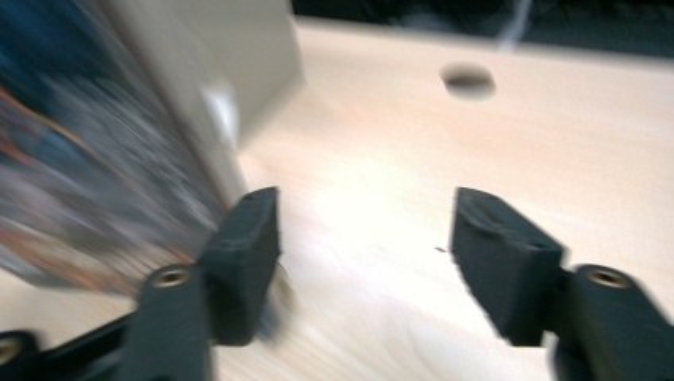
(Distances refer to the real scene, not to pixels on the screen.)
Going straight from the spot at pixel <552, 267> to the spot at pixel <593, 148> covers 25.7 cm.
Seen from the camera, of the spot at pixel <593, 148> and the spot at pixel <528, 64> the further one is the spot at pixel <528, 64>.
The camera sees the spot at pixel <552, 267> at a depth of 6.7 cm.
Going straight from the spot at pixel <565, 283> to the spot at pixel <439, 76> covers 33.1 cm.
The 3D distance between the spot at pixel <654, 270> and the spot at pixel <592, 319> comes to 20.1 cm.
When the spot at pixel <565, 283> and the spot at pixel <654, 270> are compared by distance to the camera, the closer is the spot at pixel <565, 283>.
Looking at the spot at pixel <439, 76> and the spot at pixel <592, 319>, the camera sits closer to the spot at pixel <592, 319>.
